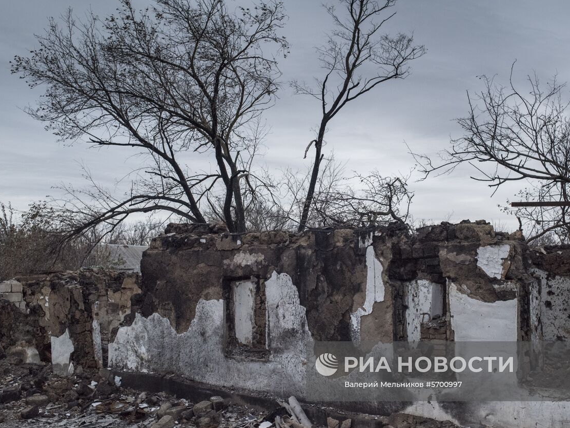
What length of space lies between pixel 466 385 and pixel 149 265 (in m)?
4.82

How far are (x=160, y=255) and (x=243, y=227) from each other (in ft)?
18.0

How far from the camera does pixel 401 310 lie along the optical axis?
243 inches

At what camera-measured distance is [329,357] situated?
639 centimetres

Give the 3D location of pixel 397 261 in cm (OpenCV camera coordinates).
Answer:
(125, 53, 622)

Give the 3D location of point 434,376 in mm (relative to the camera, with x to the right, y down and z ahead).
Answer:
(1534, 1665, 5731)

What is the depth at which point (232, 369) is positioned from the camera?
7.28 meters

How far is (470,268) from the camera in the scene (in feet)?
18.3

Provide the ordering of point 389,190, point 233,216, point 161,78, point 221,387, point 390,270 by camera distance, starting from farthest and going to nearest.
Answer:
point 233,216, point 161,78, point 389,190, point 221,387, point 390,270

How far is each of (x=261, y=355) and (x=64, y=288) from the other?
4989mm

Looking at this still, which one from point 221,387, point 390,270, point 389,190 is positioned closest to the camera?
point 390,270

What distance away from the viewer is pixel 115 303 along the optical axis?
35.0ft

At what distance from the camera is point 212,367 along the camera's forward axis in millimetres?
7498

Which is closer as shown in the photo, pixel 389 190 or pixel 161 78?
pixel 389 190

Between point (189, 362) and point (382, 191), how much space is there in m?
3.91

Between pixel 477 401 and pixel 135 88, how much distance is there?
1037 cm

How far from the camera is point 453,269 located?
18.6 feet

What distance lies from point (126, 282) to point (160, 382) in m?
3.46

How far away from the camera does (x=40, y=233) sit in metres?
13.3

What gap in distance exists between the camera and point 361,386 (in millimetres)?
6125

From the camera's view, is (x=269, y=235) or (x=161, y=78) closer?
(x=269, y=235)

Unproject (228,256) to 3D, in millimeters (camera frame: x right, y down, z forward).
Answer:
(-739, 559, 7471)

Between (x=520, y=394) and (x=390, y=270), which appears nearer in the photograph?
(x=520, y=394)
